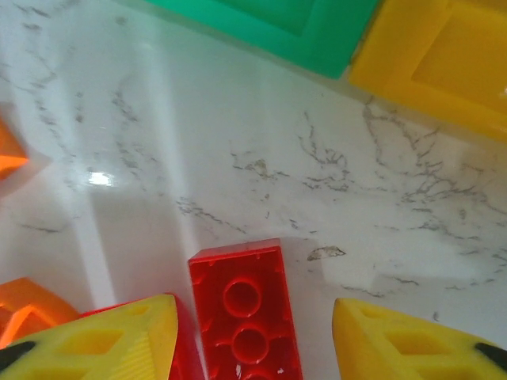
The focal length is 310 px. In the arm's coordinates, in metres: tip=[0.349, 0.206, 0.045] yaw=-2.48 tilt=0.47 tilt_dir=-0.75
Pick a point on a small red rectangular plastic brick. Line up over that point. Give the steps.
Small red rectangular plastic brick: pixel (238, 280)
Spot straight below the gripper: (258, 299)
Gap right in the image ≈ -0.006 m
Gap up in the image ≈ 0.006 m
Image right, in the arm's axes = (cos(yaw), sin(yaw)) = (cos(-2.48), sin(-2.48)) = (-0.789, -0.614)
Image up, in the arm's axes = (-sin(yaw), cos(yaw)) = (0.614, -0.789)
Move = gap right · image right + gap up · image up = -0.006 · (-0.789, -0.614) + 0.006 · (0.614, -0.789) = (0.008, -0.001) m
New position = tip + move = (0.349, 0.206) + (0.008, -0.001) = (0.357, 0.205) m
Length of the move = √(0.008² + (-0.001)²) = 0.008 m
Lined up already (within 0.02 m)? 0.008 < 0.02, so yes
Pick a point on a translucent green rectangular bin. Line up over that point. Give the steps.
Translucent green rectangular bin: pixel (314, 33)
Spot straight below the gripper: (258, 299)
Gap right in the image ≈ 0.017 m
Gap up in the image ≈ 0.081 m
Image right, in the arm's axes = (cos(yaw), sin(yaw)) = (cos(-2.48), sin(-2.48)) = (-0.789, -0.614)
Image up, in the arm's axes = (-sin(yaw), cos(yaw)) = (0.614, -0.789)
Move = gap right · image right + gap up · image up = 0.017 · (-0.789, -0.614) + 0.081 · (0.614, -0.789) = (0.036, -0.074) m
New position = tip + move = (0.349, 0.206) + (0.036, -0.074) = (0.385, 0.132) m
Length of the move = √(0.036² + (-0.074)²) = 0.082 m
Lined up already (within 0.02 m)? 0.082 ≥ 0.02, so no
